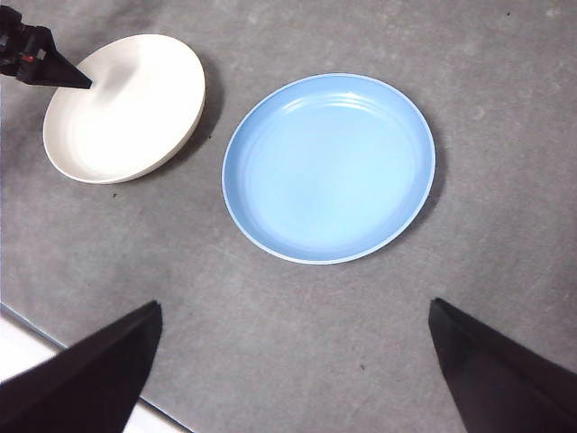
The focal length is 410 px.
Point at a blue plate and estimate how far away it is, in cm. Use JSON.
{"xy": [329, 162], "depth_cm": 40.2}
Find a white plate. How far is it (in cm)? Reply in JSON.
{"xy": [113, 131], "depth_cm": 48.3}
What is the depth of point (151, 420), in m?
0.349
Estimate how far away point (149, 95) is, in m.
0.486
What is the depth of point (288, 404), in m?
0.331
